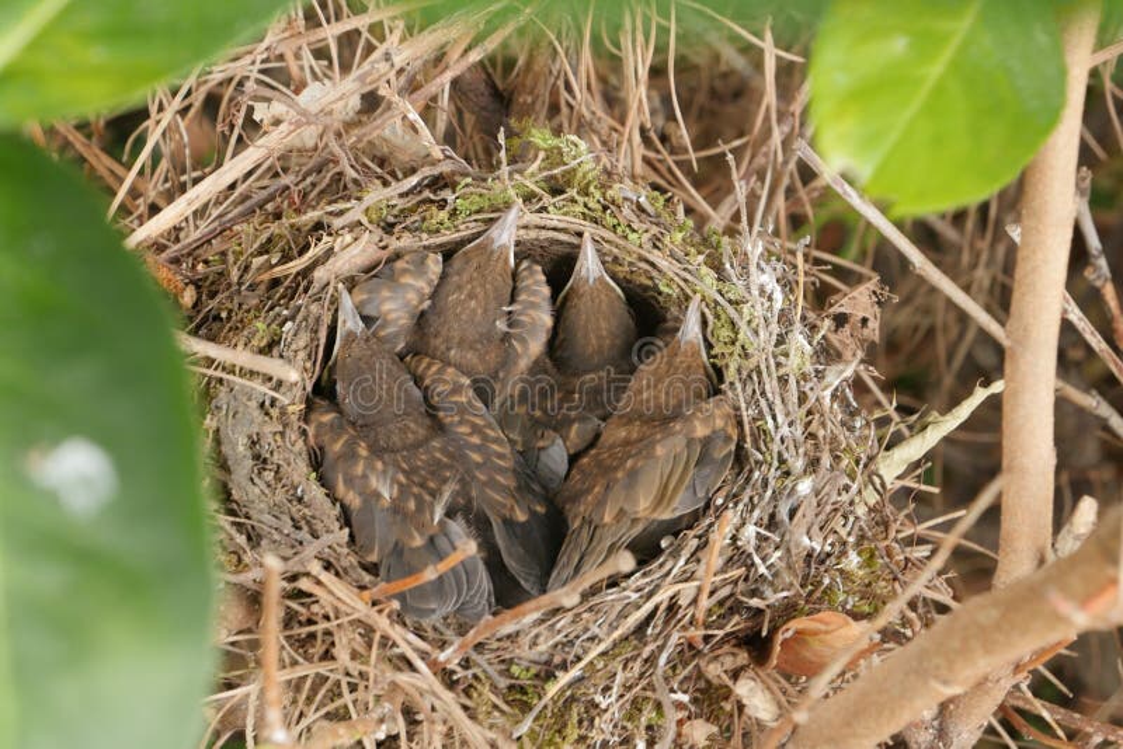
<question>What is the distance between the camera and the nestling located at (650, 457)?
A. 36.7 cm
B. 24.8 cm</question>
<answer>A. 36.7 cm</answer>
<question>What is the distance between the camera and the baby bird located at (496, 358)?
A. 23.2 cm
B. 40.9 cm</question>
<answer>B. 40.9 cm</answer>
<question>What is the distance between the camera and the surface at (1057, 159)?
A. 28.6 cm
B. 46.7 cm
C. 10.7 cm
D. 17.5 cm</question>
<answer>A. 28.6 cm</answer>
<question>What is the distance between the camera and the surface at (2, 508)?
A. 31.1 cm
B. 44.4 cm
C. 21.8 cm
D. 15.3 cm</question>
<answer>C. 21.8 cm</answer>
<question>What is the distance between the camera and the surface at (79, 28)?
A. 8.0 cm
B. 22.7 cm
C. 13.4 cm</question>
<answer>B. 22.7 cm</answer>
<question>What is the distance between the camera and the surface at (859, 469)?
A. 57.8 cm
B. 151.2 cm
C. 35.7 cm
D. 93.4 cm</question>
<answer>C. 35.7 cm</answer>
